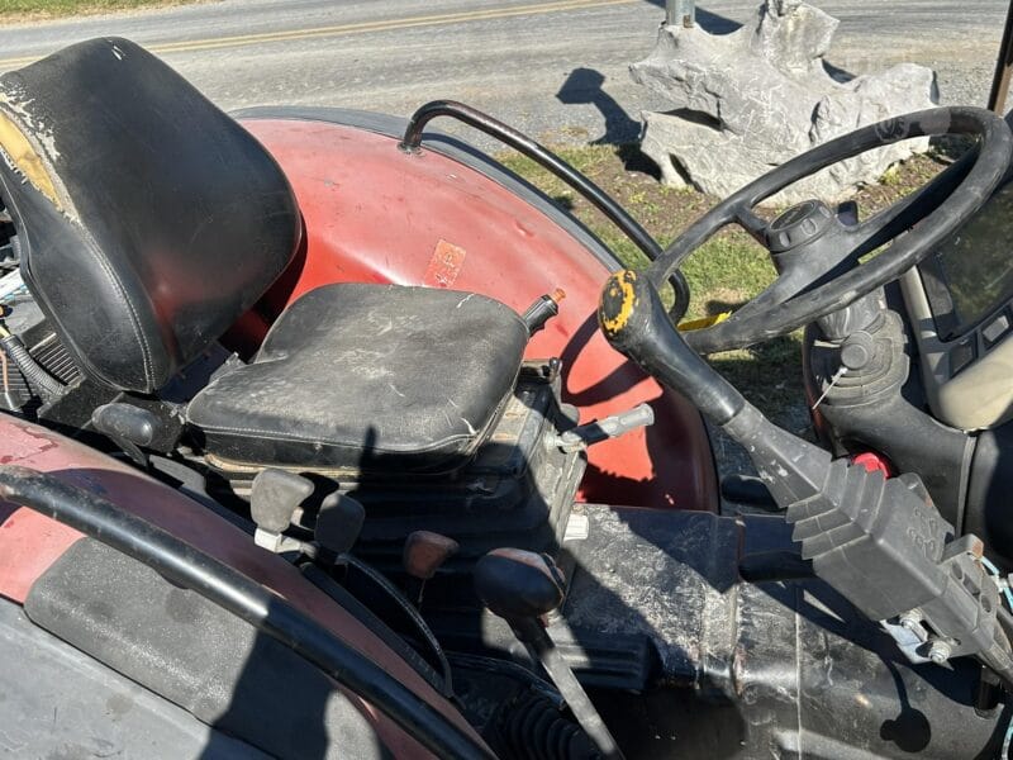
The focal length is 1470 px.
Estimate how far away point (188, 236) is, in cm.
174.4
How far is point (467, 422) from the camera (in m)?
1.60
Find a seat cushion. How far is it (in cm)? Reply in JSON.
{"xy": [367, 383], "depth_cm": 168.8}
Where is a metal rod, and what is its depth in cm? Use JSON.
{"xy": [547, 164], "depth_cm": 193.7}
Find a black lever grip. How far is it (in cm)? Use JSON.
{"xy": [661, 346], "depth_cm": 138.5}
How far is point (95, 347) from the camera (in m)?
1.65
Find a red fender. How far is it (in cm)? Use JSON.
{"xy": [486, 259], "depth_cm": 192.2}
